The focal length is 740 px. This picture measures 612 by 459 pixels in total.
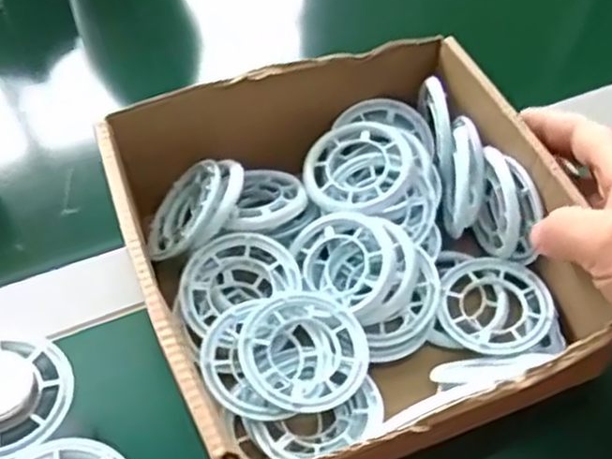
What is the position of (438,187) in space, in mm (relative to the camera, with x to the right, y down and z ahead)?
(71, -22, 396)

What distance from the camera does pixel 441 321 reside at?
1.172 feet

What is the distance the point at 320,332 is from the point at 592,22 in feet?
2.417

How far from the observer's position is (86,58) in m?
1.092

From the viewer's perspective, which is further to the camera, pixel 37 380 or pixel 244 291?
pixel 244 291

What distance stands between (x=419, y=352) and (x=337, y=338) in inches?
1.87

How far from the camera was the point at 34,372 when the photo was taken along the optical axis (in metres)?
0.289

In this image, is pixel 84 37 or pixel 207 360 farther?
pixel 84 37

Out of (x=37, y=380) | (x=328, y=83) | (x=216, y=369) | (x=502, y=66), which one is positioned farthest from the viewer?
(x=502, y=66)

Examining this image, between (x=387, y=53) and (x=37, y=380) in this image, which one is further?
(x=387, y=53)

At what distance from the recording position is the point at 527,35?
98.0 cm

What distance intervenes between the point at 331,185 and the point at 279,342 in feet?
0.296

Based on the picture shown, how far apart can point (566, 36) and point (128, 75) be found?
61.7 centimetres

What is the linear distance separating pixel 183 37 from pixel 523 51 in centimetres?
51.5

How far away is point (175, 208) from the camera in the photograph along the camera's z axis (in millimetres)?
392

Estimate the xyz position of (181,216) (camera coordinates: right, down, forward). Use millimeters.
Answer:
(-64, -6, 388)

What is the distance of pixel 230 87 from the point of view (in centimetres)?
38.7

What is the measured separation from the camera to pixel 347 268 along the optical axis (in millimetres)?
369

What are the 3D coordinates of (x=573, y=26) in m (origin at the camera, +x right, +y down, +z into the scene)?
(0.334, -0.250, 0.935)

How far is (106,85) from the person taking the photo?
1111mm

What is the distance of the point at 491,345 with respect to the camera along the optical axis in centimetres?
34.7

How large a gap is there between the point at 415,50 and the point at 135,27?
0.800 metres

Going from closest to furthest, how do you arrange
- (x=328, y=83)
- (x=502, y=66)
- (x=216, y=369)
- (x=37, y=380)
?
(x=37, y=380), (x=216, y=369), (x=328, y=83), (x=502, y=66)
